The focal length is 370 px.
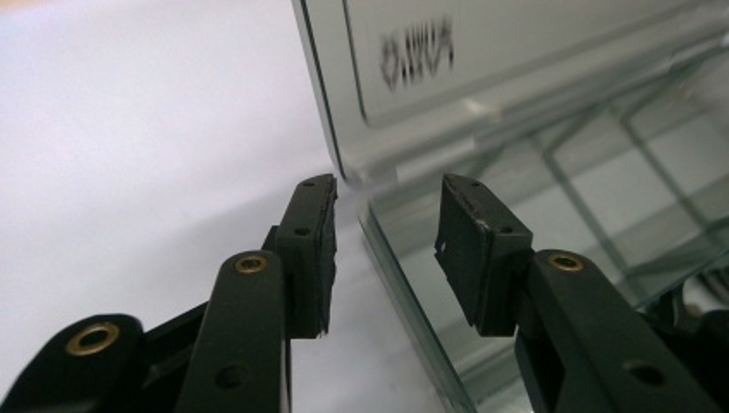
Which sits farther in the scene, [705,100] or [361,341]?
[705,100]

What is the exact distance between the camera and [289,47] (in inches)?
7.22

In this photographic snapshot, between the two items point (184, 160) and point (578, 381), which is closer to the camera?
point (578, 381)

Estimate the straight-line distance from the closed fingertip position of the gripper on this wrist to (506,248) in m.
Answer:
0.039

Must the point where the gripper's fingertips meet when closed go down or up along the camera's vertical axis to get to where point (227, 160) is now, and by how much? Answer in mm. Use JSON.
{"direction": "up", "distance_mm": 21}

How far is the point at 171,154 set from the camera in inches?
6.24

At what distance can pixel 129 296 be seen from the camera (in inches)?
5.40

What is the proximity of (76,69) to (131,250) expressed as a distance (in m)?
0.092

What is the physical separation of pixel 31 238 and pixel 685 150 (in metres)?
0.290

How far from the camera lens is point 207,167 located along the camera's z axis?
158 mm

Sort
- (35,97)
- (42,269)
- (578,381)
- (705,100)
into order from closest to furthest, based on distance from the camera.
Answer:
(578,381) → (42,269) → (35,97) → (705,100)

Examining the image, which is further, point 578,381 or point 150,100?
point 150,100

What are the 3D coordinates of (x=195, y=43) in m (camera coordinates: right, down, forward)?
(-0.082, -0.079, 0.179)

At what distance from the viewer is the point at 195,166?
15.8 cm

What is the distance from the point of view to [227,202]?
15.3cm

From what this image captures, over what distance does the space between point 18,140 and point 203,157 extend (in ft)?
0.247

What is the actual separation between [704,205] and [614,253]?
0.055 m

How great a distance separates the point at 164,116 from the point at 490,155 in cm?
14.7

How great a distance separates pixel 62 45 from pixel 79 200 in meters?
0.080

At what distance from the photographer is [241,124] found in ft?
0.546

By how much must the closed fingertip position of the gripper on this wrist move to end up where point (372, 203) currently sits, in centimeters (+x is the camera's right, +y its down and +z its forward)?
(-0.7, -0.3, 4.4)

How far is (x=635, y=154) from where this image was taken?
0.178 m

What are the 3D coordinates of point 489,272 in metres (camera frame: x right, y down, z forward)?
(0.027, 0.014, 0.080)

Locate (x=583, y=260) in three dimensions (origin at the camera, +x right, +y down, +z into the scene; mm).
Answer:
(43, 11, 74)

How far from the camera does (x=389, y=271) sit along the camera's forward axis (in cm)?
14.8

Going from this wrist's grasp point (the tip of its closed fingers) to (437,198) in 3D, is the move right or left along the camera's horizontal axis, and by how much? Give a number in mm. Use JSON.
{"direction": "right", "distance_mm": 21}

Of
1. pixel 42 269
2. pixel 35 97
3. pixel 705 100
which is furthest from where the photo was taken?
pixel 705 100
